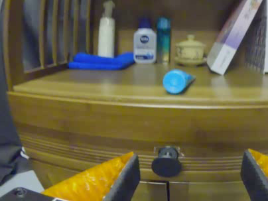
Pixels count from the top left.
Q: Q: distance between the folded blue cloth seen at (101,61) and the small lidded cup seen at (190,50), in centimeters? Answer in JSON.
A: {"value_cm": 21.9}
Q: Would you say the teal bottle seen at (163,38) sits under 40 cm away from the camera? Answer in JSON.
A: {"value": false}
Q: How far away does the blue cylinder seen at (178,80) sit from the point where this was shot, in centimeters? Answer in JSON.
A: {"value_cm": 28.7}
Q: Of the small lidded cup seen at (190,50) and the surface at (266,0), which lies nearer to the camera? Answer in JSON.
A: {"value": "surface at (266,0)"}
